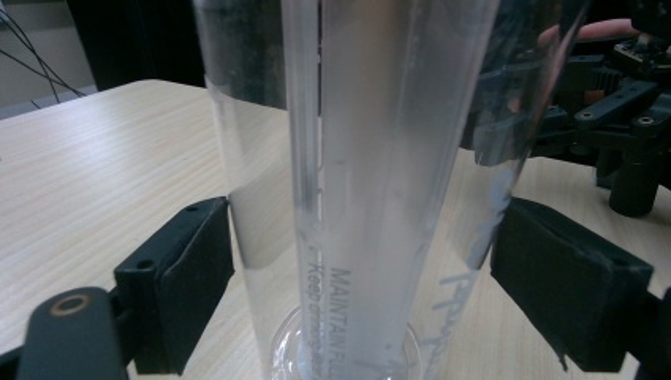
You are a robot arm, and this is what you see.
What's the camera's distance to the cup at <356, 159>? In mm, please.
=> I'd say 56 mm.
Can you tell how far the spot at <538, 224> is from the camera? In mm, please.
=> About 79 mm.
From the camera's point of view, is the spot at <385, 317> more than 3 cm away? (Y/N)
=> Y
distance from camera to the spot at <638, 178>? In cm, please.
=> Maybe 22.7 cm.
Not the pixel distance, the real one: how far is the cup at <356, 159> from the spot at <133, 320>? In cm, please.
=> About 5.1 cm.
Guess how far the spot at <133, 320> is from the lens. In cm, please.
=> Around 6.3 cm.
